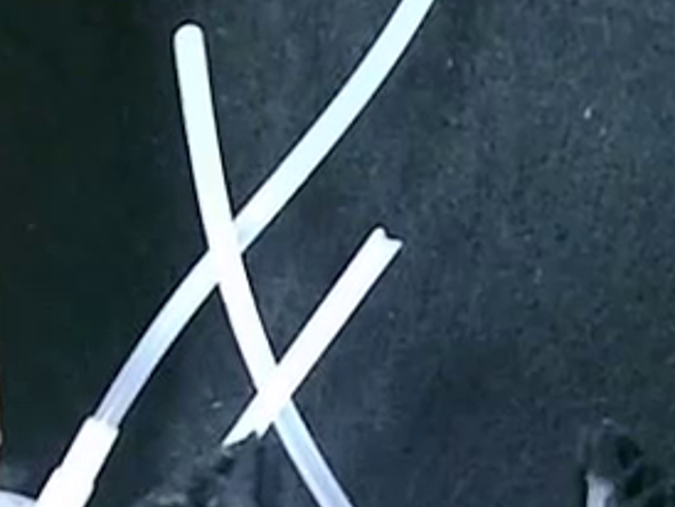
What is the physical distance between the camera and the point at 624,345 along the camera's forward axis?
14.4cm

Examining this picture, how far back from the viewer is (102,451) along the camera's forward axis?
138 mm

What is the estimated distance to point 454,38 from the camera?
0.472 ft

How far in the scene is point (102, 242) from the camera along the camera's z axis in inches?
5.72

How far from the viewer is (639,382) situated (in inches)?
5.67

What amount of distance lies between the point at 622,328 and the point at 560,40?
38mm

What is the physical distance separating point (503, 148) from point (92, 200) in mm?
53

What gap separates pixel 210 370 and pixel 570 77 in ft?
0.195

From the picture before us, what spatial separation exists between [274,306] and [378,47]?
35mm

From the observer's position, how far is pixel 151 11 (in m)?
0.145

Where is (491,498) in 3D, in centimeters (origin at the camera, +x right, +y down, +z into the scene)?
(2.0, 3.2, 14.5)

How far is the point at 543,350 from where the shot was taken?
0.144 m

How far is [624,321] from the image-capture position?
0.144 m

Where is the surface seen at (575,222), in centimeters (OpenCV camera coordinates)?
(3.1, -0.4, 14.4)

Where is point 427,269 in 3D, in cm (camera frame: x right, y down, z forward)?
(1.2, 0.2, 14.4)

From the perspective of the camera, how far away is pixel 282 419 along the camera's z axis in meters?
0.144
